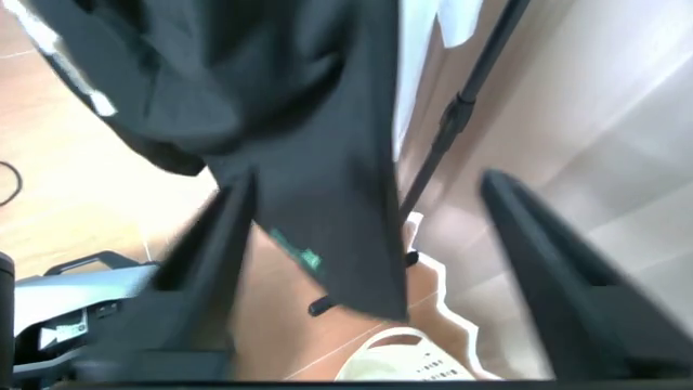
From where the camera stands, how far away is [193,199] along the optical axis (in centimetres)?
121.6

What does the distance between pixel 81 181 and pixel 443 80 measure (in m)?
1.238

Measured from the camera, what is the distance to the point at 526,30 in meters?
0.524

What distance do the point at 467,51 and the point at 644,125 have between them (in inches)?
12.14

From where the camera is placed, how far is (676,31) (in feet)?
1.223

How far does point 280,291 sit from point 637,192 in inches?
36.22

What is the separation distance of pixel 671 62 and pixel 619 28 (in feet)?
0.227

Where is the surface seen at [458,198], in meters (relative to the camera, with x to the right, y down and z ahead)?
(0.297, 0.010, 0.897)

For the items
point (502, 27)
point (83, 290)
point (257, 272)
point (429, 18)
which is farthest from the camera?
point (257, 272)

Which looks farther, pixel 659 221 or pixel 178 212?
pixel 178 212

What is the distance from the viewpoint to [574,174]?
564 mm

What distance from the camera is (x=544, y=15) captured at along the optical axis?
49.3 centimetres

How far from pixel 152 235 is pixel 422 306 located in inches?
36.13

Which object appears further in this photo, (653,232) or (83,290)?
(83,290)

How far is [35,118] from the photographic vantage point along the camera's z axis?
130.8cm

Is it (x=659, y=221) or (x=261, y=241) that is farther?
(x=261, y=241)

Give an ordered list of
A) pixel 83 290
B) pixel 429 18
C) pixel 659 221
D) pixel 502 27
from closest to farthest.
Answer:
pixel 502 27 → pixel 659 221 → pixel 429 18 → pixel 83 290

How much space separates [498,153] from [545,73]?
0.193m

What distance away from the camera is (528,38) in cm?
52.9

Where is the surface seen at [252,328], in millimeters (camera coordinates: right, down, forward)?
(-271, 402, 1044)

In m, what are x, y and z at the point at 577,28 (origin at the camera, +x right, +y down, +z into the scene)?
(0.314, -0.222, 0.459)

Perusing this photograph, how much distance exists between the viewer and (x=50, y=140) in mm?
1271

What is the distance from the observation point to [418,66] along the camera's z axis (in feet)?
2.343
